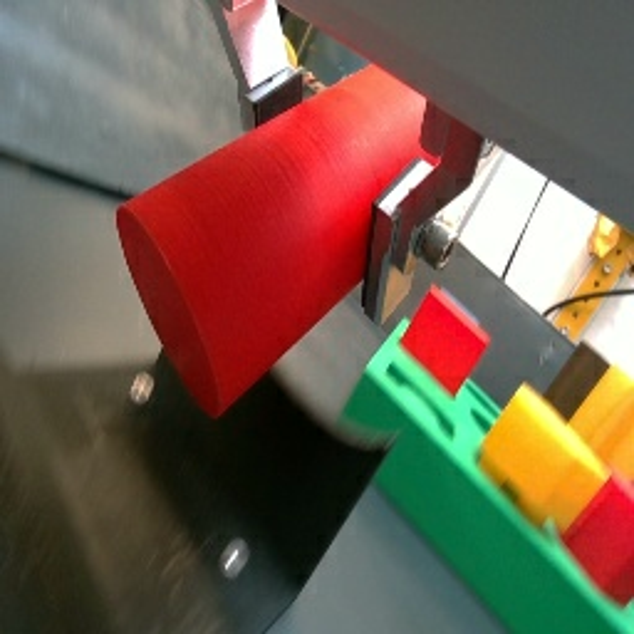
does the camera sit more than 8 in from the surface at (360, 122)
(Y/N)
N.
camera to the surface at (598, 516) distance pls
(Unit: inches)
10.1
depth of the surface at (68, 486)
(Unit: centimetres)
13.7
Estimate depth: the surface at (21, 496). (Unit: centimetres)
12.7
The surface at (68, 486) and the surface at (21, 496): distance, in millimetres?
14
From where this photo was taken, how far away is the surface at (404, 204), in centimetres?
11.1
